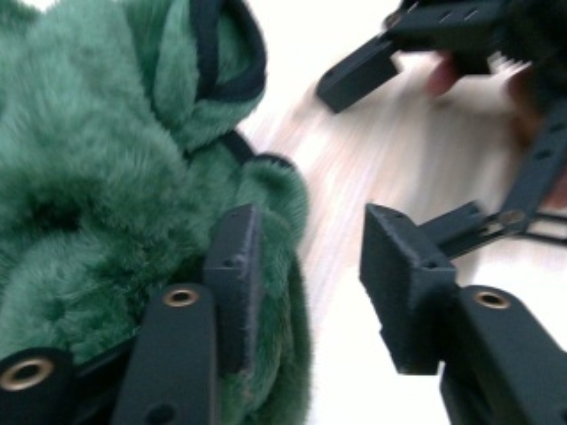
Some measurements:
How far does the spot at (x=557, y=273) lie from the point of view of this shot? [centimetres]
~18.1 centimetres
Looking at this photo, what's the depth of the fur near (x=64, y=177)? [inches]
~4.3 inches
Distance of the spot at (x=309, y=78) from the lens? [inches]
~8.8 inches
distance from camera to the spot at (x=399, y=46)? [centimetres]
~18.4 centimetres
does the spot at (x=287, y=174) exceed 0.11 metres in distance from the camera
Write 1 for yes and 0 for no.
1
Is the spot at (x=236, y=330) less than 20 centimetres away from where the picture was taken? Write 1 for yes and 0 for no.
1
